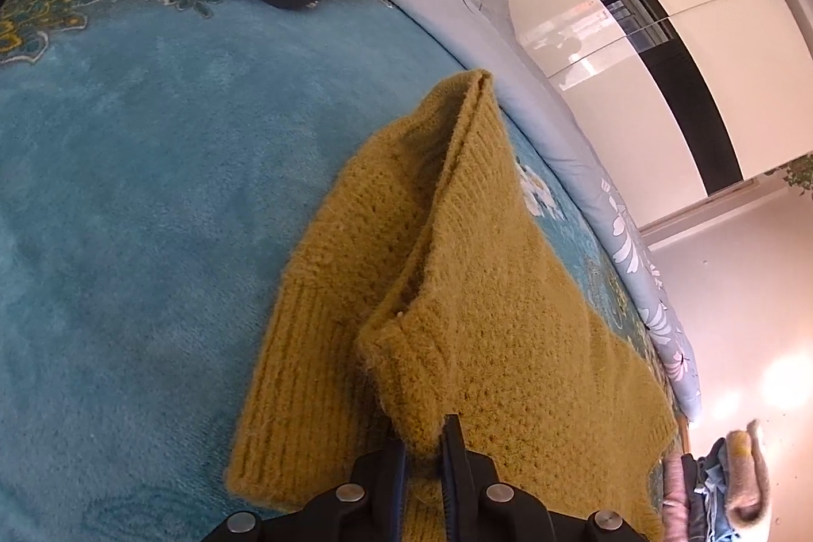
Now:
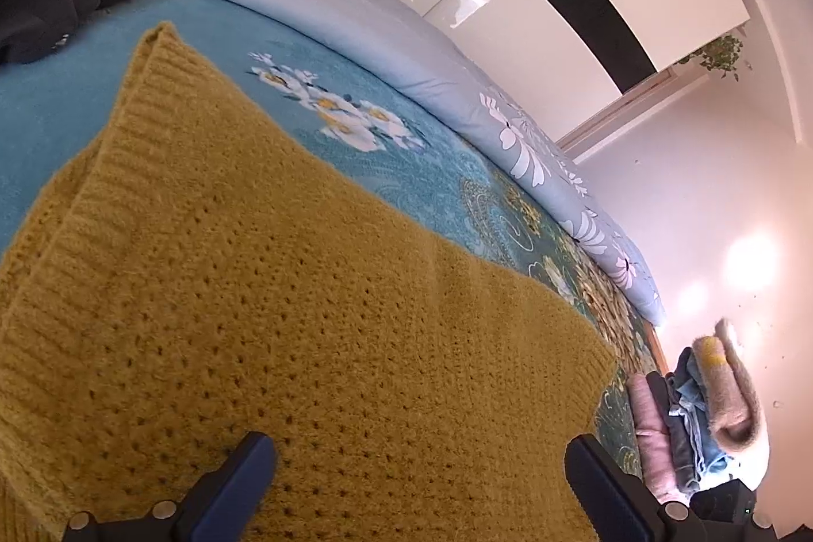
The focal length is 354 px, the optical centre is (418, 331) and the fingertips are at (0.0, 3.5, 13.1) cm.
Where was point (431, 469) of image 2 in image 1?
[587, 463]
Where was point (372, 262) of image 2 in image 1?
[570, 315]
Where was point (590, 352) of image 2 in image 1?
[662, 418]
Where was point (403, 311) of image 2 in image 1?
[579, 354]
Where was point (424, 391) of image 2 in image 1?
[586, 413]
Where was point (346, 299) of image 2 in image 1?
[558, 335]
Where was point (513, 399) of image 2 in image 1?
[619, 436]
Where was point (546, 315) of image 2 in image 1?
[641, 382]
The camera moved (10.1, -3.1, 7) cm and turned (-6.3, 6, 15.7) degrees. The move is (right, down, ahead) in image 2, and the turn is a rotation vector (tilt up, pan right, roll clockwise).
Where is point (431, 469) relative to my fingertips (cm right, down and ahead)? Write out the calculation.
In image 1: (587, 463)
Lens distortion: too large to triangulate
Depth ~ 15.3 cm
Right of the camera ~ 0.6 cm
Down from the camera ~ 6.3 cm
From the fingertips = (right, down, depth) - fingertips = (0.6, 6.3, 15.3) - (0.0, 3.5, 13.1) = (0.6, 2.8, 2.2) cm
If I closed now, would that point be between the fingertips? no
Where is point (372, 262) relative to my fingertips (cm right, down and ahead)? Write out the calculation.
In image 1: (570, 315)
Lens distortion: too large to triangulate
Depth ~ 19.2 cm
Right of the camera = (x - centre x) * depth / focal length = (372 - 418) * 19.2 / 354 = -2.5 cm
Down from the camera = (y - centre y) * depth / focal length = (262 - 331) * 19.2 / 354 = -3.7 cm
From the fingertips = (right, down, depth) - fingertips = (-2.5, -3.7, 19.2) - (0.0, 3.5, 13.1) = (-2.5, -7.2, 6.1) cm
If I closed now, would that point be between the fingertips? no
